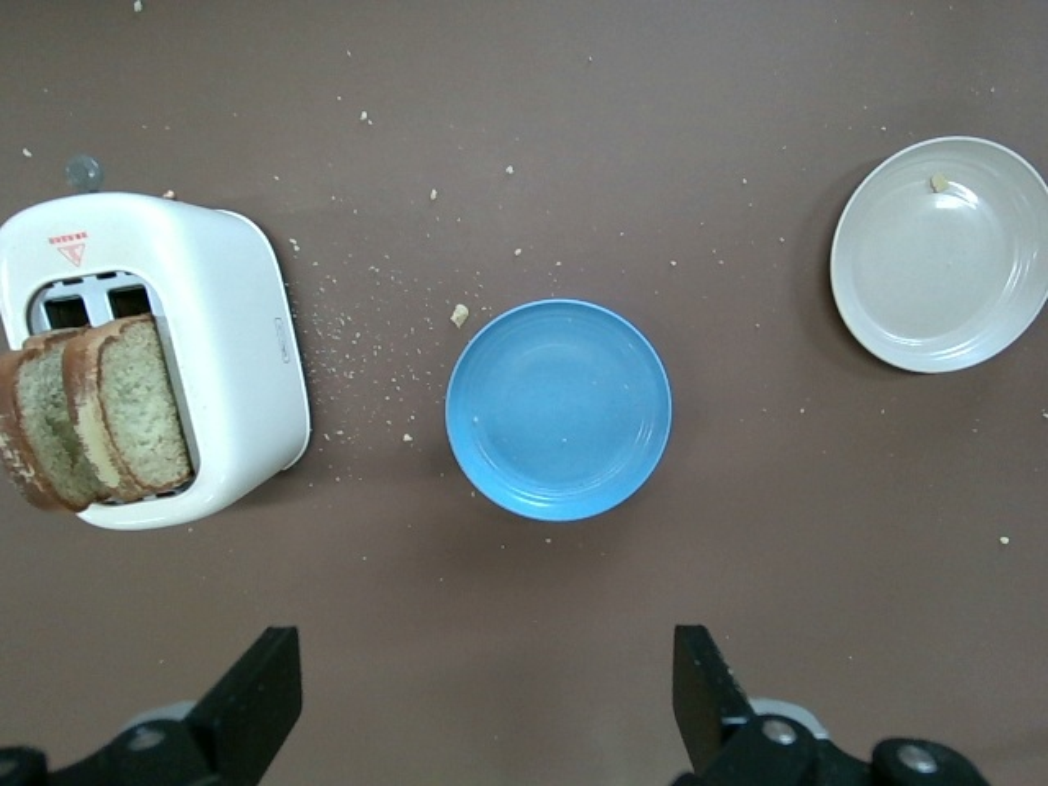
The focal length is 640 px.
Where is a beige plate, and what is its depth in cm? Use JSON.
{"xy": [939, 254], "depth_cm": 55.0}
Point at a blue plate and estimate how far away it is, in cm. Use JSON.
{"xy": [559, 408], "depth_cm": 57.5}
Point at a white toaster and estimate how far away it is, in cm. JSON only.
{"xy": [197, 336], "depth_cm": 40.7}
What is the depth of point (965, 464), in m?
0.593
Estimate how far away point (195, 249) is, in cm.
41.7
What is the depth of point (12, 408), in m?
0.340
